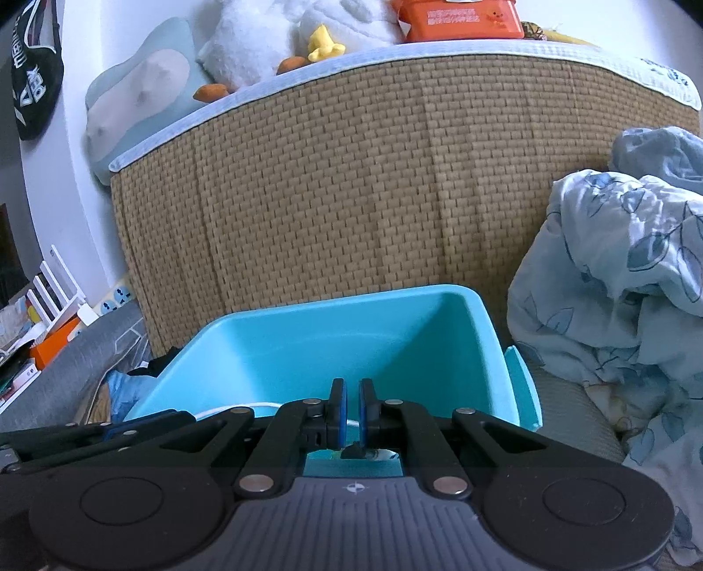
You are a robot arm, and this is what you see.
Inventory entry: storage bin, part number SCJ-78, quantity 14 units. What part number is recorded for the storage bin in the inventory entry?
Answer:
The part number recorded for the storage bin is SCJ-78.
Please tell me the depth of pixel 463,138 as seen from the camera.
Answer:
36.1cm.
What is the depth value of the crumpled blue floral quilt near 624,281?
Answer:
17.7cm.
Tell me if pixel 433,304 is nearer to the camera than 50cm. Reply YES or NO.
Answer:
YES.
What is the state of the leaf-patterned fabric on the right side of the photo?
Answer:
Crumpled and bunched up
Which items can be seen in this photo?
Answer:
The photo shows a turquoise plastic tub, a woven mat, a leaf-patterned quilt, a pale pillow, white plush items, a red-orange container, a black bag or cap hanging at the upper left, and a black gripper.
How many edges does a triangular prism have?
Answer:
Nine edges
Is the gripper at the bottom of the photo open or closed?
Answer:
The gripper is nearly closed, with only a narrow gap between its fingertips.
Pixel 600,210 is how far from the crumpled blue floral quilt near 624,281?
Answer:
6.7cm.
